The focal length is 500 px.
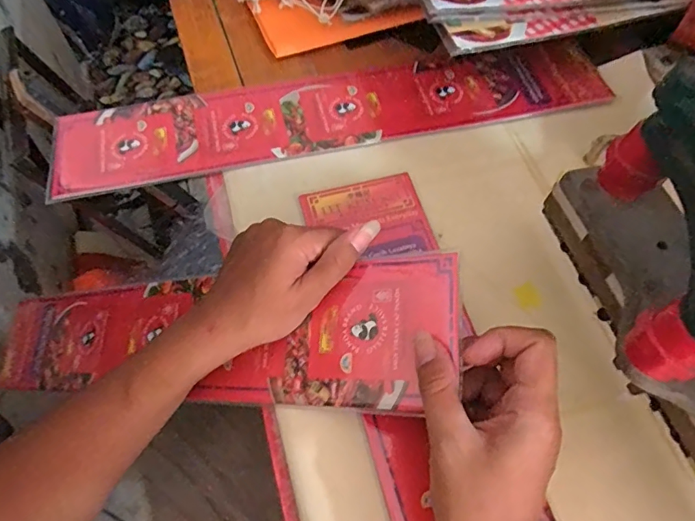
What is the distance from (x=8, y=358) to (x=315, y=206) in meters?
0.43

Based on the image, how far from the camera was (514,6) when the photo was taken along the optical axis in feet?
1.50

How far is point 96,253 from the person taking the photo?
4.145 ft

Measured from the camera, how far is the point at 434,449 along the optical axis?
0.28 metres

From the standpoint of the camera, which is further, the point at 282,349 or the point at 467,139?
the point at 467,139

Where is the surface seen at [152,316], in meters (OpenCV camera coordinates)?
(-0.180, 0.051, 0.459)

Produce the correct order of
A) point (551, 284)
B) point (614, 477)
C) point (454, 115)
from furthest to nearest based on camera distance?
point (454, 115) → point (551, 284) → point (614, 477)

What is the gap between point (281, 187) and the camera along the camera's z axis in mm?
456

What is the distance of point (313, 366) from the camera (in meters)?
0.36

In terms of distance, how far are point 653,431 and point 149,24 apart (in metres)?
2.01

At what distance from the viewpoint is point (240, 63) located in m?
0.54

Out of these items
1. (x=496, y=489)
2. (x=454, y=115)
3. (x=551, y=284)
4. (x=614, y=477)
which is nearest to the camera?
(x=496, y=489)

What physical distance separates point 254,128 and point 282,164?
5.3 centimetres

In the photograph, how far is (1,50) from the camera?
1056mm

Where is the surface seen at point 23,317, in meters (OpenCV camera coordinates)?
(-0.394, 0.070, 0.604)

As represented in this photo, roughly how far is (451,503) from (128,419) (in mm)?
227

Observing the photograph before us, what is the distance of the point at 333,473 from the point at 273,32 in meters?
0.45

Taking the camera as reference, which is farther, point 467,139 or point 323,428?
point 467,139

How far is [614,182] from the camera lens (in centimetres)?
31.6

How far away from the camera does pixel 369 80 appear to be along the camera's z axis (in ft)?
1.74

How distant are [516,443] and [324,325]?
153 mm

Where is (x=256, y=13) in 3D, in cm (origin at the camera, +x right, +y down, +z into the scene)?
(-10.2, -27.5, 55.4)

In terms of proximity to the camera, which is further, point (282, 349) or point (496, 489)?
point (282, 349)
